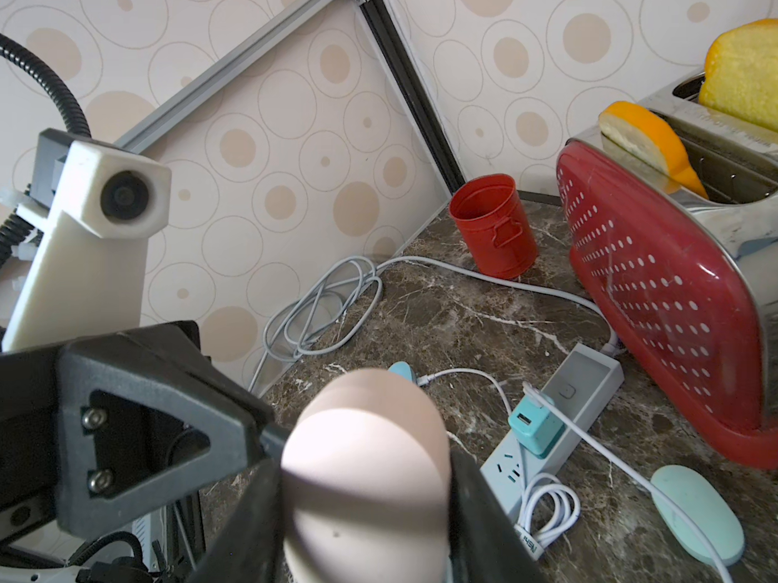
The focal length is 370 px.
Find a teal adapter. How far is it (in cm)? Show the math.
Position in the image: (536, 428)
Endpoints: (514, 410), (554, 443)
Apparent size = √((554 − 514)² + (443 − 410)²) = 52 px
Actual size ≈ 4.5 cm
Depth = focal length × actual size / apparent size = 370 × 4.5 / 52 = 32.0 cm
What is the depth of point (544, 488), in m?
0.321
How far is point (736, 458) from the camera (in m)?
0.281
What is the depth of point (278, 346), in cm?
73.8
